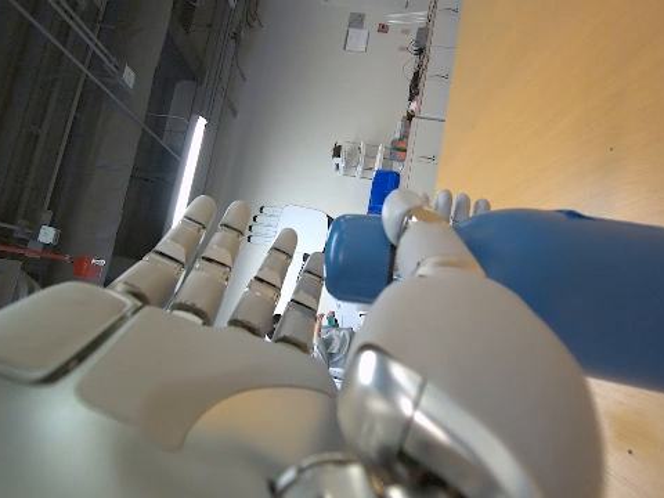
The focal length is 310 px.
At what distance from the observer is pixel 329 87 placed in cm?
376.3

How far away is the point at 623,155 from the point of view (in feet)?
1.162

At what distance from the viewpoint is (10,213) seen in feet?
6.917

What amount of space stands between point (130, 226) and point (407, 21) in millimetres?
3923

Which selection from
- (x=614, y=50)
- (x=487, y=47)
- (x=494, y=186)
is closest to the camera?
(x=614, y=50)

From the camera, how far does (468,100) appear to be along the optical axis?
2.715 ft

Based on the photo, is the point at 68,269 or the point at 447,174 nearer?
the point at 447,174

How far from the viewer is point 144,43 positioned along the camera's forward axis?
2.337 m

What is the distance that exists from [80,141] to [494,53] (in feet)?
8.842

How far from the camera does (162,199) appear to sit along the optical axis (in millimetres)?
3405

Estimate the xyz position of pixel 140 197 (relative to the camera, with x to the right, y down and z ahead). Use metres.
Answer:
(-2.273, -0.570, 3.351)

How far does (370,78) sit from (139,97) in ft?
8.445

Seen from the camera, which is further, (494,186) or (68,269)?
(68,269)

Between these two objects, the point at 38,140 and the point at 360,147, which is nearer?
the point at 38,140

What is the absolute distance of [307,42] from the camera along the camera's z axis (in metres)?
3.797

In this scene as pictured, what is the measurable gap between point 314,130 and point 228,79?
1210 millimetres

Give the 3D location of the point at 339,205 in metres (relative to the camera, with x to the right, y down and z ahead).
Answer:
(0.064, -0.471, 3.657)

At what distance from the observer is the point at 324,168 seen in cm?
369.1

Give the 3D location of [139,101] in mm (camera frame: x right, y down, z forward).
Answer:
(-1566, -1105, 2307)

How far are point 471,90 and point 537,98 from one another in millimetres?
330

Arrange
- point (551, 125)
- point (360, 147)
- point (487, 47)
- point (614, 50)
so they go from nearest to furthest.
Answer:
point (614, 50)
point (551, 125)
point (487, 47)
point (360, 147)

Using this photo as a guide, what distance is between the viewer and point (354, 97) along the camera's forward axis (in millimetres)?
3758

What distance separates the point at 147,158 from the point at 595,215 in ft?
12.824
